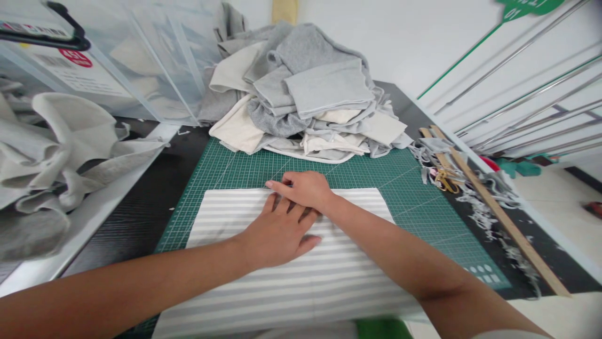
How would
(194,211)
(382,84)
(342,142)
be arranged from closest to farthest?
(194,211) < (342,142) < (382,84)

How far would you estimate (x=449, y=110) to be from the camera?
1.08m

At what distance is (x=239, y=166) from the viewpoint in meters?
0.33

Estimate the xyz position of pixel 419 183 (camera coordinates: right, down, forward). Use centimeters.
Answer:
(33.4, 5.6, 39.7)

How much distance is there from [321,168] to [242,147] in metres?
0.20

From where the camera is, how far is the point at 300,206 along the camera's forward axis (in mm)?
267

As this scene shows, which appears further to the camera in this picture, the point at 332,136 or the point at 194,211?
the point at 332,136

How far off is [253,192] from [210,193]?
81mm

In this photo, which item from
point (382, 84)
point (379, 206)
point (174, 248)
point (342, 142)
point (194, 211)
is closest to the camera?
point (174, 248)

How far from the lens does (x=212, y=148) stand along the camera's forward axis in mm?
353

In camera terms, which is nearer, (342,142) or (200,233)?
(200,233)

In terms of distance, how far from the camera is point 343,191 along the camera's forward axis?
1.097ft

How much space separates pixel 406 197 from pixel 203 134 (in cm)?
56.3

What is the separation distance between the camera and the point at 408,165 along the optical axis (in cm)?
43.8

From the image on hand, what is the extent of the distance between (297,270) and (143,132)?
1.732 ft

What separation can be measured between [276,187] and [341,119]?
250 millimetres

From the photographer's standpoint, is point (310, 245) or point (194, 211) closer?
point (310, 245)

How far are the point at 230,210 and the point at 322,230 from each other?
17.6cm

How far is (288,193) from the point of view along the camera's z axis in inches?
10.15

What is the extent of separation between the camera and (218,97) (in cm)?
33.9

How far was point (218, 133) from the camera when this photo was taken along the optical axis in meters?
0.34

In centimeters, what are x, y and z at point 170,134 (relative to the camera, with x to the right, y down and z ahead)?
(-31.3, -11.1, 35.4)

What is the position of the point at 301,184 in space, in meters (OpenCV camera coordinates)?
(0.007, 0.037, 0.253)
